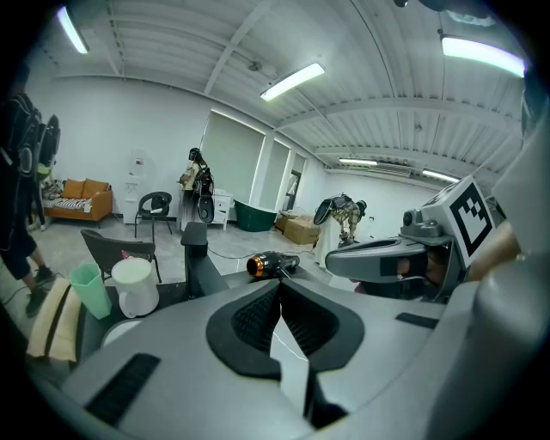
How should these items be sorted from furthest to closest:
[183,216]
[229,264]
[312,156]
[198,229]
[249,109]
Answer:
[312,156], [249,109], [183,216], [229,264], [198,229]

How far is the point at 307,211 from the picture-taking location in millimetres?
5012

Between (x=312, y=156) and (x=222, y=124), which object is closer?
(x=222, y=124)

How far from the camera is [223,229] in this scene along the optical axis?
2.619 metres

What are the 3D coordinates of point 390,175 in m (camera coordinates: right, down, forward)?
(3.567, -1.331, 3.184)

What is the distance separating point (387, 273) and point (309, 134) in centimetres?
400.3

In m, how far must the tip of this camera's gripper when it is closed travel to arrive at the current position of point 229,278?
0.323

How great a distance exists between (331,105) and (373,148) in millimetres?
1748

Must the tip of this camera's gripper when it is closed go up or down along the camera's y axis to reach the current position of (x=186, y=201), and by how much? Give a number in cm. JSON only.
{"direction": "up", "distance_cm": 31.8}

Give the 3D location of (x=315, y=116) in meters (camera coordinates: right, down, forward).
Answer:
(0.780, -2.029, 2.136)

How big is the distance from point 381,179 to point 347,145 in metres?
1.953

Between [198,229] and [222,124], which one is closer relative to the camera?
[198,229]

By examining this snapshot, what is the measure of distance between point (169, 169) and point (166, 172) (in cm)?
8.5

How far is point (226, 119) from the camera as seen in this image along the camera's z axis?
2.434 m

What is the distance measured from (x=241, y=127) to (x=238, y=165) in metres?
0.939

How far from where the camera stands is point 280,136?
337.1cm

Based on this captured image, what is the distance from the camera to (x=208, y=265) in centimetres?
20.5

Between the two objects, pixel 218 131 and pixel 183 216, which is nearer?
pixel 183 216

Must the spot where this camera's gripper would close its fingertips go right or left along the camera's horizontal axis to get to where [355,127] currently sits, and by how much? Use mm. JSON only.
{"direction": "right", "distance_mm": 1685}

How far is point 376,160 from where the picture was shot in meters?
3.228

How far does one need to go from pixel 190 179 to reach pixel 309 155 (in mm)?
3929

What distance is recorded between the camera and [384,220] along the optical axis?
357.1 centimetres

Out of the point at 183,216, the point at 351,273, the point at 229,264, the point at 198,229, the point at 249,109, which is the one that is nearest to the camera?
the point at 351,273

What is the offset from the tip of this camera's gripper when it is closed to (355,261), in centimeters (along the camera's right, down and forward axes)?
(8.2, -0.3, 2.2)

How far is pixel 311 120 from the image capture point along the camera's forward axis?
2.294 metres

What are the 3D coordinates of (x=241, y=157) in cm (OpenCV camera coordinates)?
(-87.6, -149.5, 297.2)

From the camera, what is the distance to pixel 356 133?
7.911 feet
